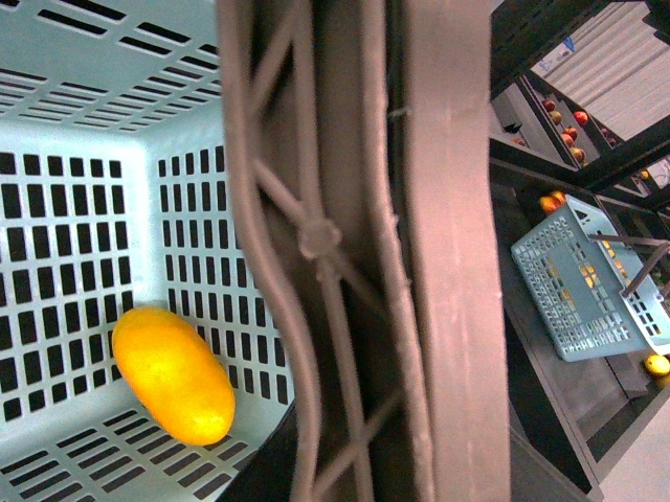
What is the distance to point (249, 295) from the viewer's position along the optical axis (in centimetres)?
28.2

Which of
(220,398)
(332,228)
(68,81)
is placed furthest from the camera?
(220,398)

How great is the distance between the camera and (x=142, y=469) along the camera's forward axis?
24.7 centimetres

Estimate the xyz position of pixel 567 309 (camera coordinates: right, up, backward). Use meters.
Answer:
(0.611, -0.138, -1.088)

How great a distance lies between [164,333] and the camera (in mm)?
280

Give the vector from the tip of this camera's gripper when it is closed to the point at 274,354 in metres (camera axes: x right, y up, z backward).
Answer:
(-0.050, -0.046, -0.172)

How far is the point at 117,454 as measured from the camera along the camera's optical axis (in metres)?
0.255

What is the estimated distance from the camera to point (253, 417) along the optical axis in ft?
0.934

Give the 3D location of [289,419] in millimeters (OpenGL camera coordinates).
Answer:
(-9, -32, -82)

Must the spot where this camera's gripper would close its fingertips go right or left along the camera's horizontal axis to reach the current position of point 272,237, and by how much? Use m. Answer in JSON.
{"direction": "left", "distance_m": 0.021}

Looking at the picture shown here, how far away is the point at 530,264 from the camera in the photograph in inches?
46.35

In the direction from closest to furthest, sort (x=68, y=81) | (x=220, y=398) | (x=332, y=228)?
1. (x=332, y=228)
2. (x=68, y=81)
3. (x=220, y=398)

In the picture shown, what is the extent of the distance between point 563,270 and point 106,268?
1.116m

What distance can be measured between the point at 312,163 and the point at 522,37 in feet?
3.013

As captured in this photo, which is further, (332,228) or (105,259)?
(105,259)

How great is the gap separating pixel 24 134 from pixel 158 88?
102 mm

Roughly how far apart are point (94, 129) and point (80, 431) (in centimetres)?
20.5

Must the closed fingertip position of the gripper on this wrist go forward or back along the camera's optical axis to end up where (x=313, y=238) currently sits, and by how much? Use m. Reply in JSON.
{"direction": "back", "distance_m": 0.031}

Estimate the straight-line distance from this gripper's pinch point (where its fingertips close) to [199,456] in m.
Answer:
0.209

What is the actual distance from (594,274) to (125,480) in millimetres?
1122

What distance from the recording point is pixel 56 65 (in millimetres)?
186

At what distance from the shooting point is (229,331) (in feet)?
0.980

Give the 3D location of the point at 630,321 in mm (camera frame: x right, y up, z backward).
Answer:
(693, -153, -970)

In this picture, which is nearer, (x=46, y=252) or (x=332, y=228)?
(x=332, y=228)

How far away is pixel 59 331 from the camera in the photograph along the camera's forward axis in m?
0.281

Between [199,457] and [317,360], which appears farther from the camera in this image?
[199,457]

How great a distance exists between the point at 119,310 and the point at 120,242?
0.051 meters
